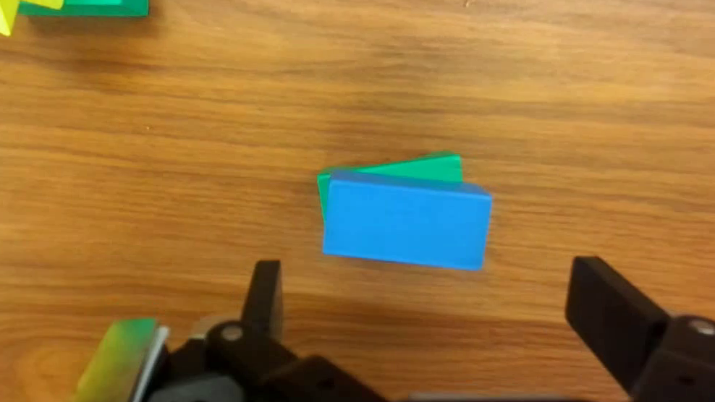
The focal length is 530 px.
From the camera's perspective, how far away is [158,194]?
0.258 meters

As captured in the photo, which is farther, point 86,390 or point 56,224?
point 56,224

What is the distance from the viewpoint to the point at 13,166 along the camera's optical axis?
0.848ft

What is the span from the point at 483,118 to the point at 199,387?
18.1 centimetres

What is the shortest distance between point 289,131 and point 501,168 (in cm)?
10.0

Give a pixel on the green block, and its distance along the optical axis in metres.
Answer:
(436,168), 0.235 metres

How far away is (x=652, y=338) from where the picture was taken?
0.124 m

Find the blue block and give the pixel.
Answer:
(407, 220)

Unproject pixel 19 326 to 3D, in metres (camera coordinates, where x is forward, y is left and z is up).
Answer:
(0.273, 0.179, -0.066)

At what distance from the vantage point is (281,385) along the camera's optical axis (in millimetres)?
88

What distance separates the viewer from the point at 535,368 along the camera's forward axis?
26.5cm

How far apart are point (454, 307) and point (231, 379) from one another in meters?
0.174

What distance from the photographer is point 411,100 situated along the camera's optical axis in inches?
9.67

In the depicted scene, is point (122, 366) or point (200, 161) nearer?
point (122, 366)

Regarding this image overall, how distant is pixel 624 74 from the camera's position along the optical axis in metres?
0.240

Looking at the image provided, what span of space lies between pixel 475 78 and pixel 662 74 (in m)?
0.080

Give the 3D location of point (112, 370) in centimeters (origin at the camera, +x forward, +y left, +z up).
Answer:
(9.7, 4.6, -3.2)

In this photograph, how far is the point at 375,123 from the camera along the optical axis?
248 mm

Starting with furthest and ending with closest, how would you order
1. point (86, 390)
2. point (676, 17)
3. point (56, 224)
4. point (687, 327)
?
point (56, 224)
point (676, 17)
point (687, 327)
point (86, 390)
